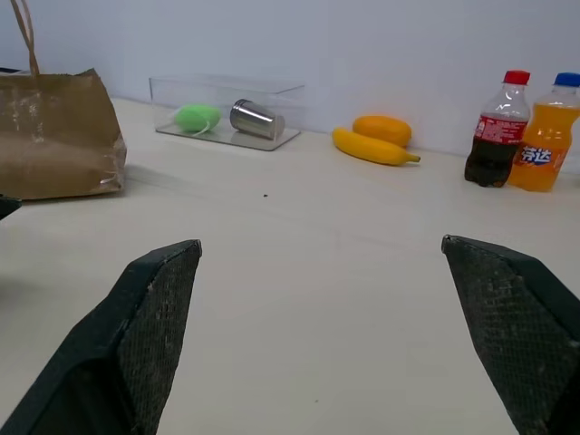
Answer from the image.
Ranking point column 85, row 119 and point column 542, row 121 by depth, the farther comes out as point column 542, row 121.
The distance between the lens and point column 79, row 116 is 38 centimeters.
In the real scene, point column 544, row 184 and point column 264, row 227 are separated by 41 centimeters, point to point.
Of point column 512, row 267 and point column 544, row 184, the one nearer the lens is point column 512, row 267.
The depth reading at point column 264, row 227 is 36 centimeters.
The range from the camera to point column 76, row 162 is 38 centimeters.
